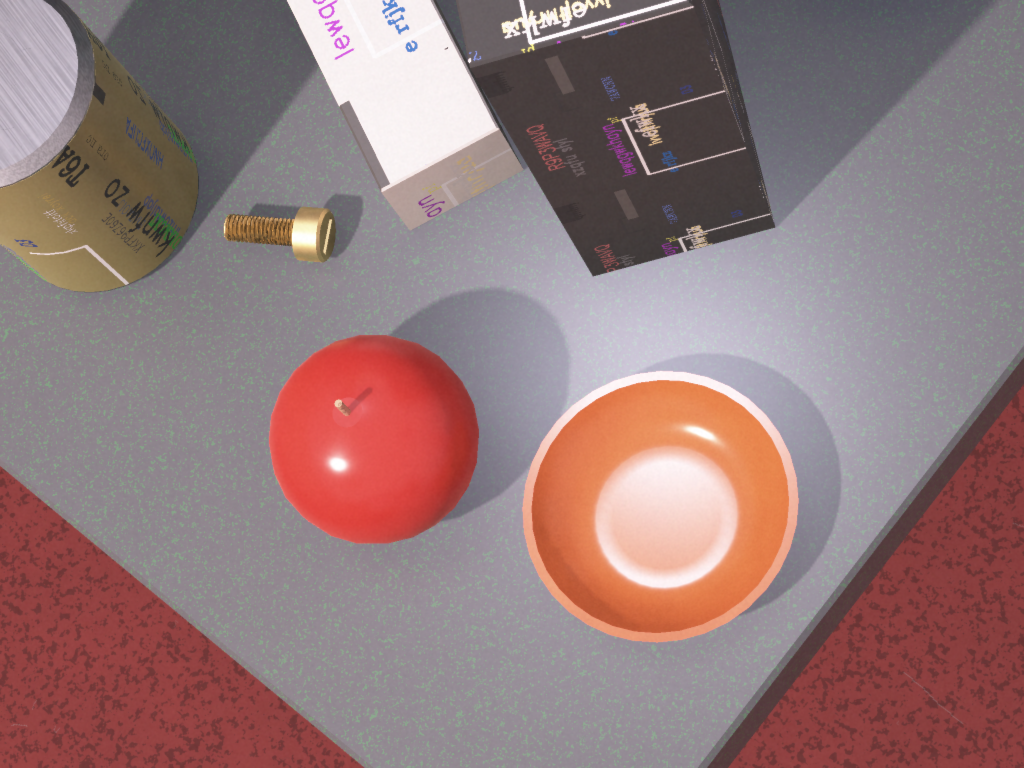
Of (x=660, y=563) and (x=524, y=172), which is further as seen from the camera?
(x=524, y=172)

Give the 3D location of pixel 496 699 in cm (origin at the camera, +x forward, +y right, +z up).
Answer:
(87.0, -0.5, -10.4)

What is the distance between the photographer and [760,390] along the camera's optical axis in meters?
0.881

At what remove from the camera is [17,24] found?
0.858 m

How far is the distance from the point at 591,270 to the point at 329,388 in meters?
0.109

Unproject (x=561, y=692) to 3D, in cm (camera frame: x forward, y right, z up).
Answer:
(86.6, 1.6, -10.2)

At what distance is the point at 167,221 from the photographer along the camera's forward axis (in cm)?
92.5

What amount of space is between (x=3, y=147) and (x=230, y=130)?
0.412ft

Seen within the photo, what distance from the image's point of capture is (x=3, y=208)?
86.3 cm

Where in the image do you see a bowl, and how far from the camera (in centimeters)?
[660, 506], 87.2 centimeters

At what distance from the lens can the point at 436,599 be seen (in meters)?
0.885

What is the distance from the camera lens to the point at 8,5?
861mm

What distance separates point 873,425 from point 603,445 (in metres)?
0.090

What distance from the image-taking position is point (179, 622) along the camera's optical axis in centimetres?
156.7

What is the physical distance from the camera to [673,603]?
86.0 cm

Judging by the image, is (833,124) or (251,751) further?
(251,751)

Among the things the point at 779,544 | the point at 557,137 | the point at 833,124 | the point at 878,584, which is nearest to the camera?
the point at 557,137

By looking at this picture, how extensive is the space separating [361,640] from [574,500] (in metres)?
0.086
